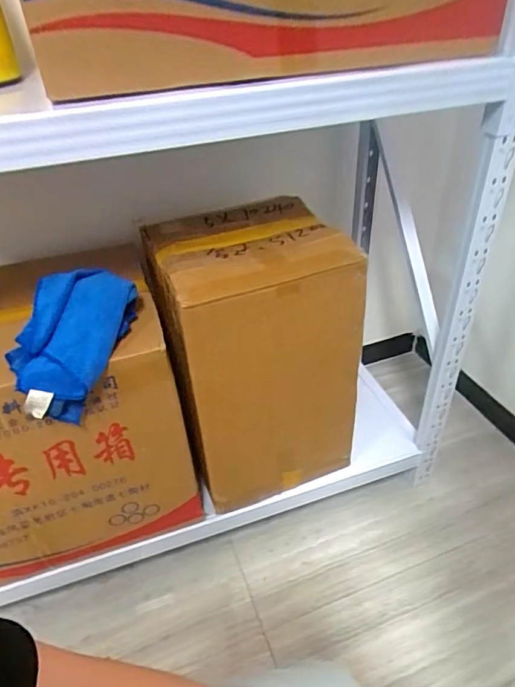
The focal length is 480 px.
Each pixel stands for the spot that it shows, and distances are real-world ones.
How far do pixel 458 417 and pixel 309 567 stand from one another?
0.623 m

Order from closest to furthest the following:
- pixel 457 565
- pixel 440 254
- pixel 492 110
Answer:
1. pixel 492 110
2. pixel 457 565
3. pixel 440 254

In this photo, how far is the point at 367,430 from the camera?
44.99 inches

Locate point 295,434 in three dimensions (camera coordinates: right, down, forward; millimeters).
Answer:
(77, 182, 970)

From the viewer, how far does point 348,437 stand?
40.30 inches

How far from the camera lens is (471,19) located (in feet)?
2.183

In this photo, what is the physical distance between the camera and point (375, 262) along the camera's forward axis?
137.7 cm

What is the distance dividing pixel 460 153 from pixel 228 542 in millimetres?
1117

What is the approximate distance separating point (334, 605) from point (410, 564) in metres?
0.198

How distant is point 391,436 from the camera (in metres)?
1.154

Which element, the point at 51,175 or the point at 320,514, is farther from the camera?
the point at 320,514

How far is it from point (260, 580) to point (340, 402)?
1.439ft

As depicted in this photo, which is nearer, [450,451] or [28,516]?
[28,516]

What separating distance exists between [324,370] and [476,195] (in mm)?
386

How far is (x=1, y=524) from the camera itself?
82.2 cm

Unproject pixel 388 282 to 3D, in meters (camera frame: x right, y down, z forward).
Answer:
(0.390, -0.183, 1.443)

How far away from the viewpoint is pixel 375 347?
62.97 inches

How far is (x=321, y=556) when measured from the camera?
1086mm

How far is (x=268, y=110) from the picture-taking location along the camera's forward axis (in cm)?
56.8

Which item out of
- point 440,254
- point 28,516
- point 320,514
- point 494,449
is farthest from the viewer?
point 440,254

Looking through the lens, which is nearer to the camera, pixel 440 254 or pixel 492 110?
pixel 492 110

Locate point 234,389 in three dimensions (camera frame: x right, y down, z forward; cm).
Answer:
(-4.1, 8.4, 87.5)

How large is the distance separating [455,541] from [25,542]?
0.907 meters
